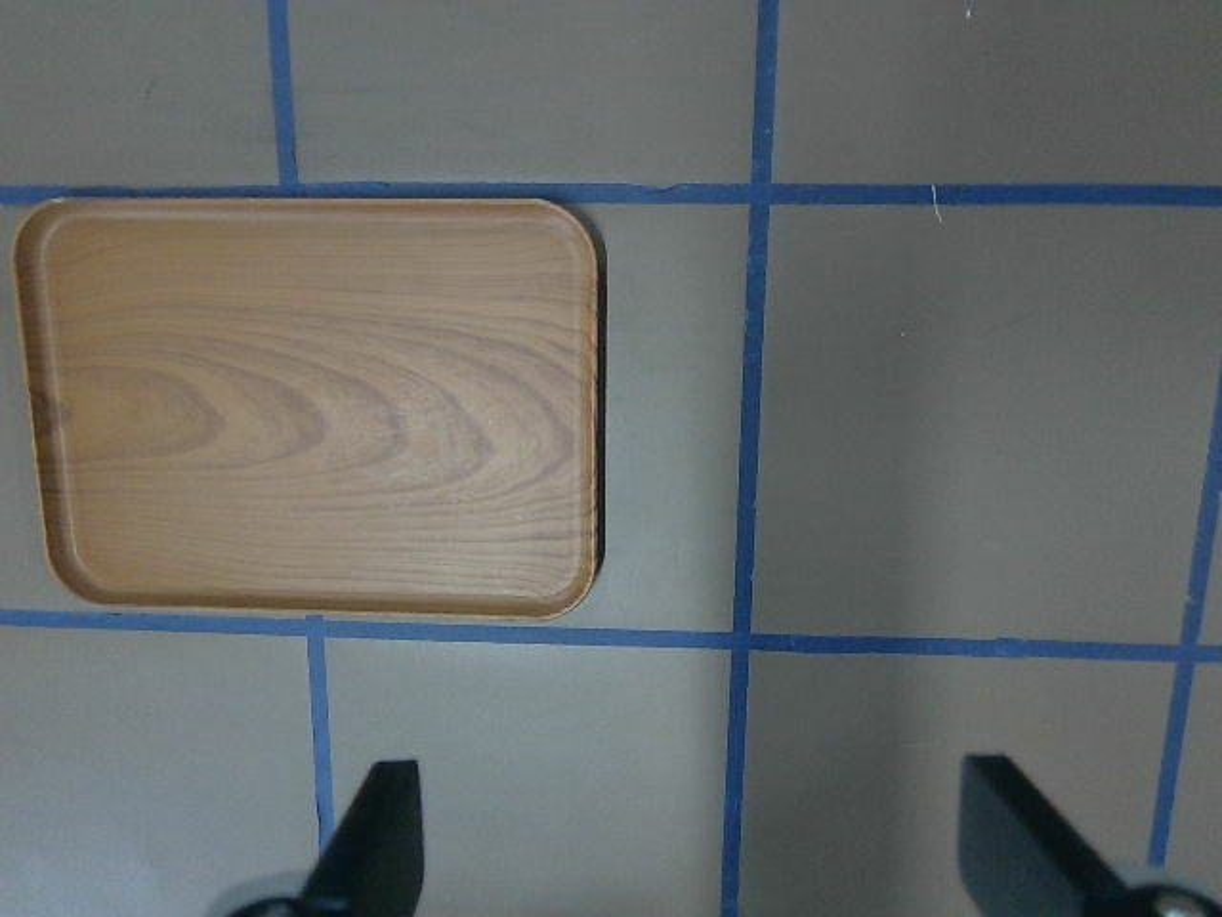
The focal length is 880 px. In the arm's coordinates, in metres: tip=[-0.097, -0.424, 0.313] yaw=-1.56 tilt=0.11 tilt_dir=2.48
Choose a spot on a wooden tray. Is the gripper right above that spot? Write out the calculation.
Wooden tray: at (302, 402)
Going straight down, the gripper lands at: (678, 456)
Gap right in the picture ≈ -0.204 m
Gap up in the picture ≈ 0.031 m
Picture right, in the arm's axes = (cos(yaw), sin(yaw)) = (cos(-1.56), sin(-1.56)) = (0.011, -1.000)
Picture up, in the arm's axes = (-sin(yaw), cos(yaw)) = (1.000, 0.011)
Move = gap right · picture right + gap up · picture up = -0.204 · (0.011, -1.000) + 0.031 · (1.000, 0.011) = (0.029, 0.204) m
Goal = tip + move = (-0.097, -0.424) + (0.029, 0.204) = (-0.068, -0.220) m
Length of the move = √(0.029² + 0.204²) = 0.206 m
Lined up (within 0.02 m)? 0.206 ≥ 0.02, so no
